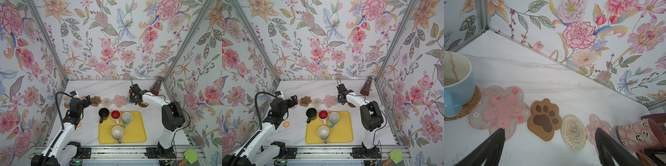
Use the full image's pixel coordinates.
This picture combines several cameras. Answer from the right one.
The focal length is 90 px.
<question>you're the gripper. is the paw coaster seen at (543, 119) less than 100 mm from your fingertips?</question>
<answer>no</answer>
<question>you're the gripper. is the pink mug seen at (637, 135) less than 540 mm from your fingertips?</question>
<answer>yes</answer>
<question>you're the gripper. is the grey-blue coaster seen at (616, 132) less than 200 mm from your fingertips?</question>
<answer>no</answer>
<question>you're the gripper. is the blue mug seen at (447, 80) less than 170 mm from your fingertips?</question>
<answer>no</answer>
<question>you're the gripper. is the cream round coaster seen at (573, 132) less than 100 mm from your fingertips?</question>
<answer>no</answer>
